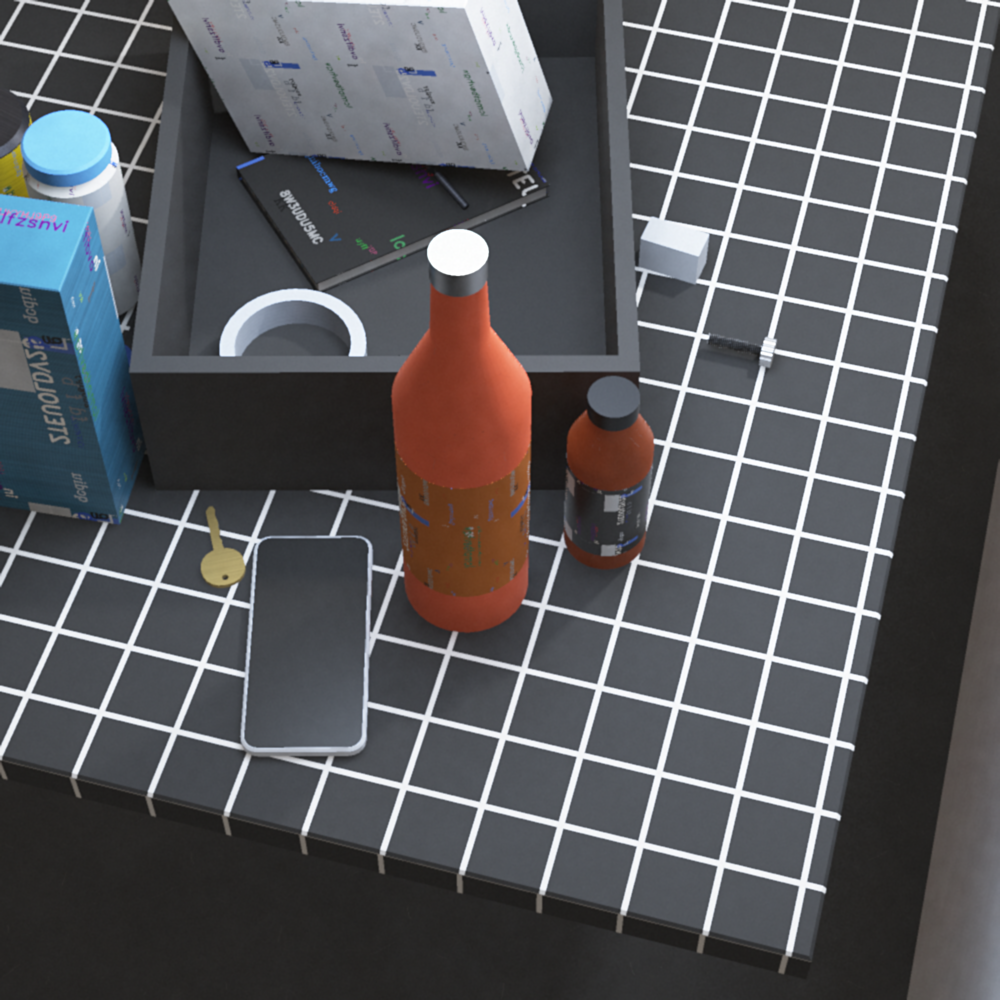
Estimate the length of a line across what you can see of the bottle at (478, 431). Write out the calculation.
True size: about 7.4 cm
Endpoints: (394, 431), (530, 431)
Size in the image = 530 - 394 = 136 px
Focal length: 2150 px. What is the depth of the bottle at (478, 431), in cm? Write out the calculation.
Distance from the camera = focal length * true size / size in the image = 2150 * 7.4 / 136 = 117.0 cm
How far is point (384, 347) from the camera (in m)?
1.423
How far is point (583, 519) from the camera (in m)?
1.289
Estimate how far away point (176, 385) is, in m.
1.272
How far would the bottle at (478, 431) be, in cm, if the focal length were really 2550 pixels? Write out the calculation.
Distance from the camera = focal length * true size / size in the image = 2550 * 7.4 / 136 = 138.8 cm
